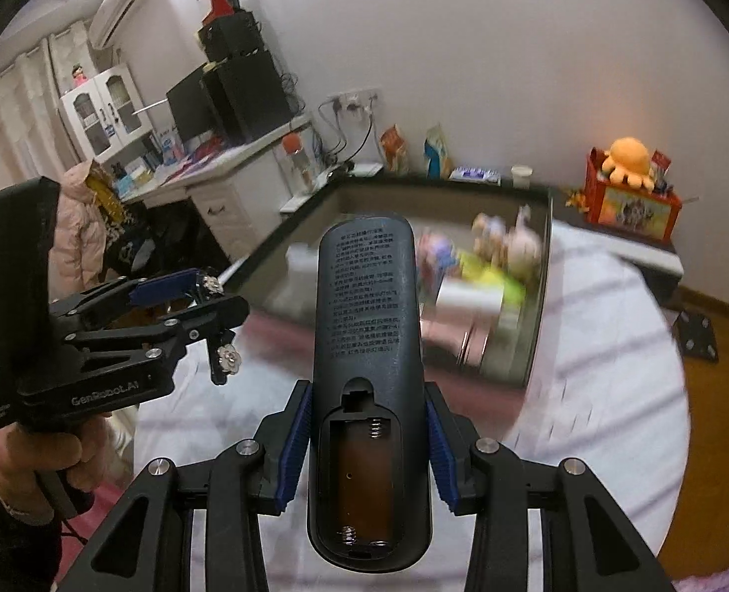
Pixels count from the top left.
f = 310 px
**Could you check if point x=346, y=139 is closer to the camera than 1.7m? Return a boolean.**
true

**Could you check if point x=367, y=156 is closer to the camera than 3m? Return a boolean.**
true

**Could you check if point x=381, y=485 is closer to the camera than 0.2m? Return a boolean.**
true

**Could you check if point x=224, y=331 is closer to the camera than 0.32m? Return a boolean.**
true

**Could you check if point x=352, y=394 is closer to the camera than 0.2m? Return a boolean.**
true

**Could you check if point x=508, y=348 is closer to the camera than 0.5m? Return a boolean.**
true

